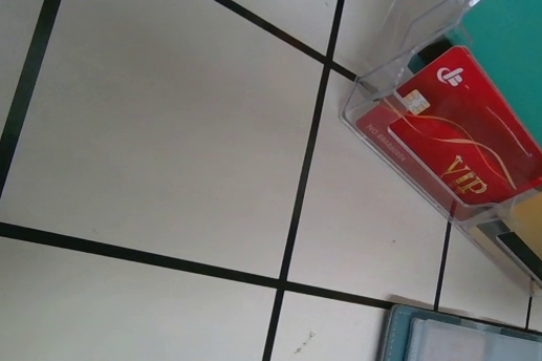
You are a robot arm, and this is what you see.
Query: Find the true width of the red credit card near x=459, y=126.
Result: Just about 44 mm.
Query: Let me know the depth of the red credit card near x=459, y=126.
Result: 185 mm.
